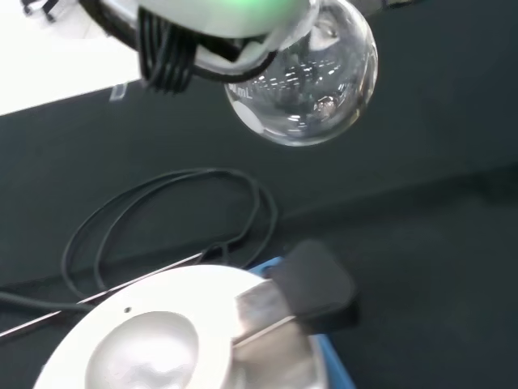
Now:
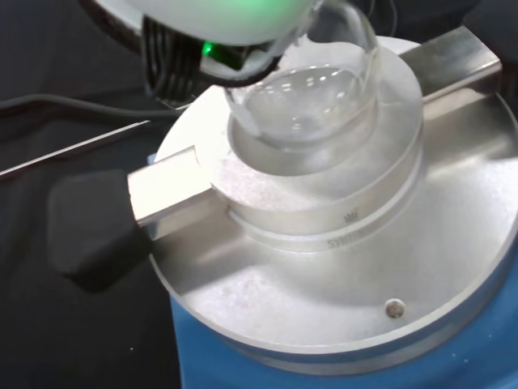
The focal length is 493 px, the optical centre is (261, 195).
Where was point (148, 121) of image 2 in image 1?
[60, 311]
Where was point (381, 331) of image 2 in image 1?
out of view
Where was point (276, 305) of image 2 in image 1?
out of view
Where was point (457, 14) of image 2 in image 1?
[326, 209]
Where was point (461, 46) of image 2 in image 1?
[266, 297]
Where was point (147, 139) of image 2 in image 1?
[56, 331]
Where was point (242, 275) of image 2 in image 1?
out of view
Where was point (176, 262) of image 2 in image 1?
out of view
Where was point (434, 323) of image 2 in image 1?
out of view
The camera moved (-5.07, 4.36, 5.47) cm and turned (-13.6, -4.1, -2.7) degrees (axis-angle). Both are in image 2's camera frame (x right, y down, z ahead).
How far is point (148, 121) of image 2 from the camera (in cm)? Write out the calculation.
In image 1: (60, 311)
Lens distortion: small
With the camera's turn undone = (60, 311) rotated by (13.6, 4.1, 2.7) degrees = (102, 182)
Shift in y = 182 - 121 = 61 px
Pixels from centre = 182 - 195 = -13 px
Depth = (focal length * move down - pixels from centre * move ahead) / shift = (493 * 4.36 - (-13) * 5.47) / 61 = (2149.48 - (-71.11)) / 61 = 2220.59 / 61 = 36.4 cm
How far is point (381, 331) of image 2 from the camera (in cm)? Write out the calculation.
In image 1: out of view, so can't triangulate
Depth: about 14.6 cm
